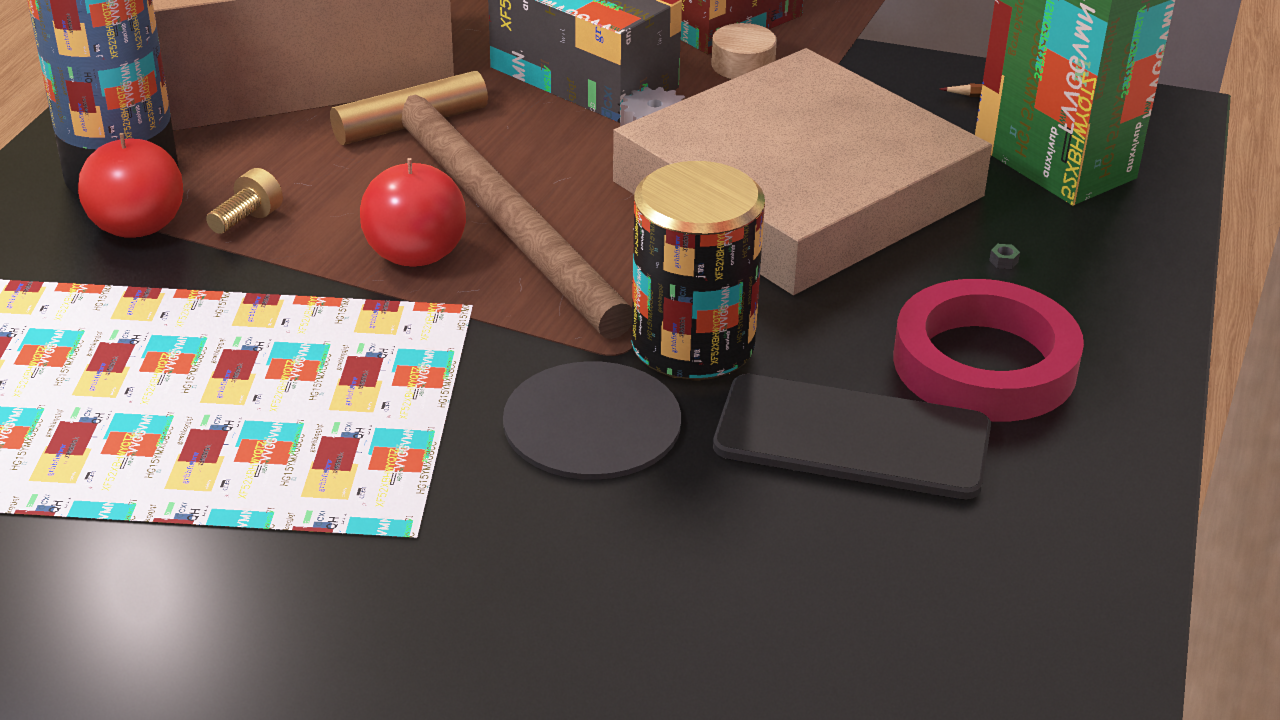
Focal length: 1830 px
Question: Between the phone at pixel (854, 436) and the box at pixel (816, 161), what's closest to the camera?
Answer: the phone

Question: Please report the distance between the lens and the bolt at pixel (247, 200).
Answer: 118cm

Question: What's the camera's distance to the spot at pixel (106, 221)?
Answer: 116cm

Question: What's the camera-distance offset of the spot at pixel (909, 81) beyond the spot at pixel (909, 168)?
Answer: 18cm

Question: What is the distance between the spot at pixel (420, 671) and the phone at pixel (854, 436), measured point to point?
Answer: 29cm

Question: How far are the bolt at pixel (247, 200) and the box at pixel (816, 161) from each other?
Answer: 37cm

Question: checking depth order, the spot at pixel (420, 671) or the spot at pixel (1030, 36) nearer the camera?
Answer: the spot at pixel (420, 671)

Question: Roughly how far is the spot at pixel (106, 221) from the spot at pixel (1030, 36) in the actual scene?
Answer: 61cm

